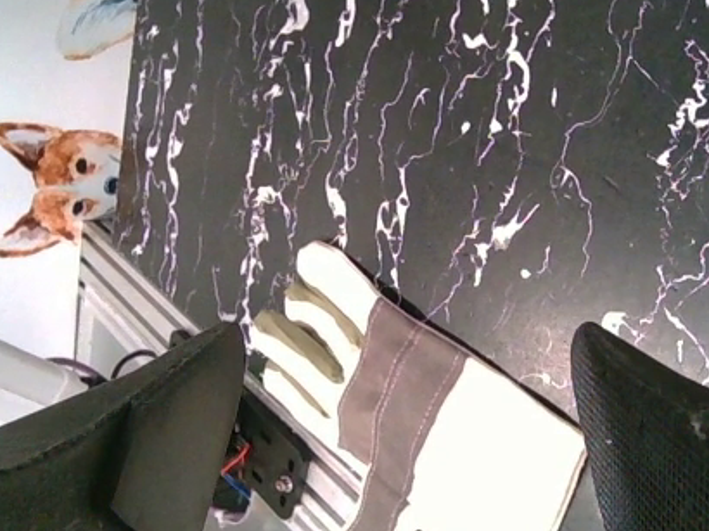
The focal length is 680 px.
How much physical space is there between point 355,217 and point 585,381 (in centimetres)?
33.5

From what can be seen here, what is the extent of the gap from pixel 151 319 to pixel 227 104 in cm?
24.6

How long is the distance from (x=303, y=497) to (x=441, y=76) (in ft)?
1.12

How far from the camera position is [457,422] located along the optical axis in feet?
1.31

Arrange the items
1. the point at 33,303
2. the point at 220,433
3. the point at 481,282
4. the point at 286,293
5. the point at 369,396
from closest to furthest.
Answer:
1. the point at 220,433
2. the point at 481,282
3. the point at 369,396
4. the point at 286,293
5. the point at 33,303

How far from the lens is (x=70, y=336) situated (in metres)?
0.84

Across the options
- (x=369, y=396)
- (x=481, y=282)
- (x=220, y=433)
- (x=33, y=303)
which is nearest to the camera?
(x=220, y=433)

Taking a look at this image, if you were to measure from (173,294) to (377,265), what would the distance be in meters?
0.28

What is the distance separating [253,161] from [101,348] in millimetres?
361

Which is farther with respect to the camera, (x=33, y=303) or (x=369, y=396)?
(x=33, y=303)

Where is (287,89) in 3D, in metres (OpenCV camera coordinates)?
(-0.048, -0.129, 0.499)

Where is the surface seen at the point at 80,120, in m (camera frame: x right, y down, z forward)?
(-0.285, -0.152, 0.731)

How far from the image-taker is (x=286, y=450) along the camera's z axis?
53.5 cm

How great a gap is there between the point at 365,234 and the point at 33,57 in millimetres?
424

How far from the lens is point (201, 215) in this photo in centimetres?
60.6

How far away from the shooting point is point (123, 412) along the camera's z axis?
9.5 centimetres

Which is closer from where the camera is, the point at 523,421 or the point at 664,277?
the point at 664,277

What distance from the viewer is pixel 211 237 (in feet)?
1.96

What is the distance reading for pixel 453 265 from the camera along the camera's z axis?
1.321 feet

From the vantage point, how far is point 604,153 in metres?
0.32

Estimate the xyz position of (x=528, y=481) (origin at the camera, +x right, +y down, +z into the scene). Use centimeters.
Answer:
(9.7, 12.0, 37.2)

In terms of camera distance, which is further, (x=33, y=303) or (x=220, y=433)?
(x=33, y=303)

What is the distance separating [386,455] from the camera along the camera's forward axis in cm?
44.2
